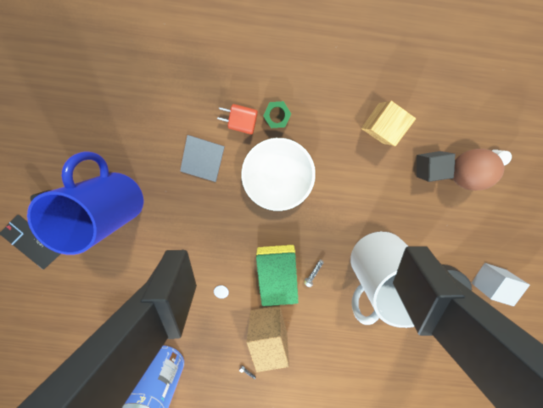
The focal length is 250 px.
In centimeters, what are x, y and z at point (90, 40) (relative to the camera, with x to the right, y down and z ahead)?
(-23.1, -20.8, 32.3)

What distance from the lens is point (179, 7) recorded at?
31.1 cm

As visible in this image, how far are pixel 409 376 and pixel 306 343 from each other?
21.6cm

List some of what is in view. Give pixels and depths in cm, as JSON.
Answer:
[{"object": "tile", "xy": [202, 158], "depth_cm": 36.3}, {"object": "nut", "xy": [274, 105], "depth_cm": 32.8}, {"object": "sponge", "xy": [277, 275], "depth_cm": 39.2}, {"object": "cube", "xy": [388, 123], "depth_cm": 31.2}, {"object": "plug", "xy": [241, 119], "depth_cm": 32.8}, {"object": "mug", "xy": [372, 271], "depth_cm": 33.4}]

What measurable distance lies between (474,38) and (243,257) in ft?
1.41

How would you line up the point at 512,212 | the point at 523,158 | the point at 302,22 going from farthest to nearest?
the point at 512,212
the point at 523,158
the point at 302,22

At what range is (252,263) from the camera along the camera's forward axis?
16.51 inches

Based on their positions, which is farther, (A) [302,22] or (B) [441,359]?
(B) [441,359]

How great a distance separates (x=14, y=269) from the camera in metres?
0.43

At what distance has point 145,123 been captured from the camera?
13.92 inches

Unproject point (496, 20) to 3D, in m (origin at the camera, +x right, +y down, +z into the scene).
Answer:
(0.276, -0.224, 0.311)

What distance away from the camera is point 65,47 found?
326mm

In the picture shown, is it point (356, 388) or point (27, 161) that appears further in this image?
point (356, 388)

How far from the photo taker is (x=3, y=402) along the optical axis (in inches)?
20.81

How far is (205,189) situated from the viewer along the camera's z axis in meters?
0.38

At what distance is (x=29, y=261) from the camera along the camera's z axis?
1.391 ft

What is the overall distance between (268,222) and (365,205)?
0.15 metres

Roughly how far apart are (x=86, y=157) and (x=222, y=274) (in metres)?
0.26
